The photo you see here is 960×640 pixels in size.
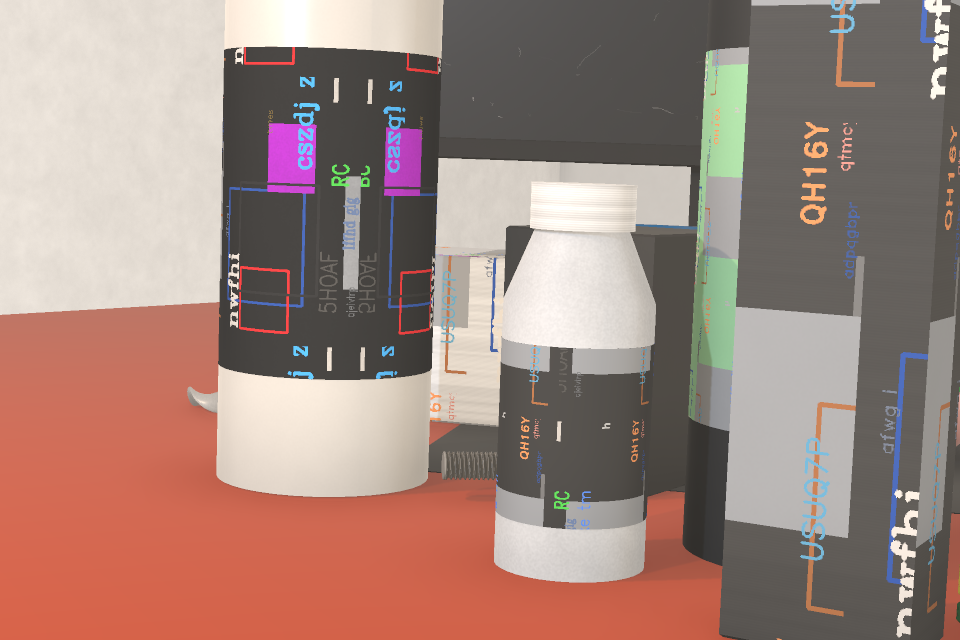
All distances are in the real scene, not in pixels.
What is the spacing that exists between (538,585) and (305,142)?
0.575 ft

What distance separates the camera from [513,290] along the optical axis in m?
0.449

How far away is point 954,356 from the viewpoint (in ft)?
1.270

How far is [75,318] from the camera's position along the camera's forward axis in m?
1.069

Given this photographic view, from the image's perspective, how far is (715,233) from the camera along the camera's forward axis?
46.6cm

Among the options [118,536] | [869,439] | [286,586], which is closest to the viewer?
[869,439]

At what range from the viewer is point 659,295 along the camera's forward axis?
0.551 m

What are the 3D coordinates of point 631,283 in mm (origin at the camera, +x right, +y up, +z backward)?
(42, 10, -443)

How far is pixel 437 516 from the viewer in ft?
1.700

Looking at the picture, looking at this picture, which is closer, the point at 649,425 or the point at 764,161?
the point at 764,161

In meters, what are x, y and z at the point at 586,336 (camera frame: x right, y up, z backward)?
(0.029, -0.005, -0.436)

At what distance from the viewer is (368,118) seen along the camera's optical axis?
530 mm

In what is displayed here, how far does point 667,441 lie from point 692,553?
8.9 cm

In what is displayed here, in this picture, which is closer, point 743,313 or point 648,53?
point 743,313

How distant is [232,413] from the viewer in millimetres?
551

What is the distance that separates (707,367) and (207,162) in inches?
123.08

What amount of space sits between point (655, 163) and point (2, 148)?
240.4 cm

